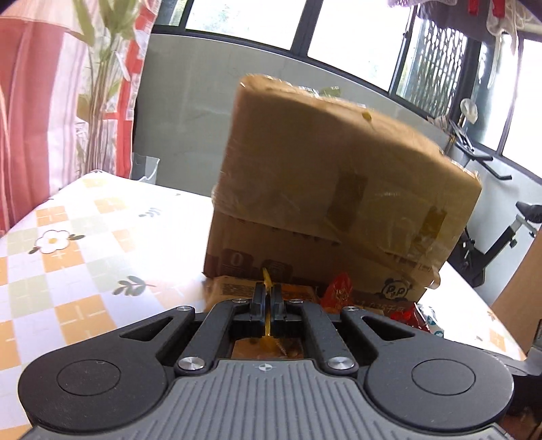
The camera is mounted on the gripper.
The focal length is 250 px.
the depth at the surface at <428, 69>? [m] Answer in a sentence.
In camera coordinates, the surface at <428, 69> has a depth of 1.44 m.
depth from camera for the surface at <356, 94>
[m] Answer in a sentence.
From the lens, the surface at <356, 94> is about 1.35 m away.
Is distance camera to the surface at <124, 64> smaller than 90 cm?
yes
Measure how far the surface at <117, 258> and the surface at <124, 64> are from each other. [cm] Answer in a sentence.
The straight-line distance between the surface at <117, 258> and the surface at <124, 64> is 55 cm.
